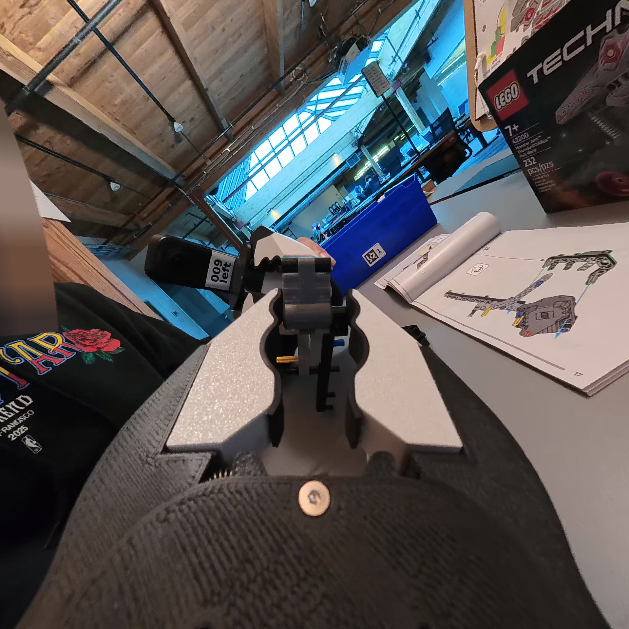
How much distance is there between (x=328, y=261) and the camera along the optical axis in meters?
0.124

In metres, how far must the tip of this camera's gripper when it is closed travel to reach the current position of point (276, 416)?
0.091

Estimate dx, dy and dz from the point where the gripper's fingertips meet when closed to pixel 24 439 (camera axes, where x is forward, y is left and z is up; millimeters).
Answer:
(63, 237, -117)

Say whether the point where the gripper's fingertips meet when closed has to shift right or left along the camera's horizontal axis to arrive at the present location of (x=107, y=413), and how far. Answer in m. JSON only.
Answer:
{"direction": "left", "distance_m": 0.213}

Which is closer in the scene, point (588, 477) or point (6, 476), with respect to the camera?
point (588, 477)

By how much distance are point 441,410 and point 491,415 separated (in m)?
0.013

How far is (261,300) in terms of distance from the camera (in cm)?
11.9

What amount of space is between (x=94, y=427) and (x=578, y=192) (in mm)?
494

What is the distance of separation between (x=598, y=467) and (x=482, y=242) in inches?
9.86

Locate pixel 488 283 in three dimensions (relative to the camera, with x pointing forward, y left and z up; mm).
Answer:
(238, -157, 28)

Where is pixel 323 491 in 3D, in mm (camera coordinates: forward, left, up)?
(52, -2, -35)

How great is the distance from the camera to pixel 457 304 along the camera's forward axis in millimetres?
245

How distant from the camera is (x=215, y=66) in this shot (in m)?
3.519

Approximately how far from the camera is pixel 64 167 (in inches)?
124.87

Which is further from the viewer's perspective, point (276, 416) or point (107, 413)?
point (107, 413)

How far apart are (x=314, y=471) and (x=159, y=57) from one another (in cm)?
437.1

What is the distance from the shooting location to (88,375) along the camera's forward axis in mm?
284

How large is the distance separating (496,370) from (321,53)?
6.153 meters

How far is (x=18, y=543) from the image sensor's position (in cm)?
18.2

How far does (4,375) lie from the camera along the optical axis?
9.21 inches

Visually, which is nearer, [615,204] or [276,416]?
[276,416]

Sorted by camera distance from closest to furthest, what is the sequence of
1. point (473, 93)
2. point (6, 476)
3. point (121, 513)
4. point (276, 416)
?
point (121, 513), point (276, 416), point (6, 476), point (473, 93)

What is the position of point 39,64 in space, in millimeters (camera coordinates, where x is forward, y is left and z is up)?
(2041, 2127, 1932)

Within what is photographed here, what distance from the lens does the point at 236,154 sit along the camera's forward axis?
190.64 inches

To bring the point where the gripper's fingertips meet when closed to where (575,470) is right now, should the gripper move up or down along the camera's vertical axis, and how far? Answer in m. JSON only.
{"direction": "down", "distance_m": 0.075}

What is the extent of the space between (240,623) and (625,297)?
0.700 feet

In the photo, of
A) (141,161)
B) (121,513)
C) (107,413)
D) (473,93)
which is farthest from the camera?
(141,161)
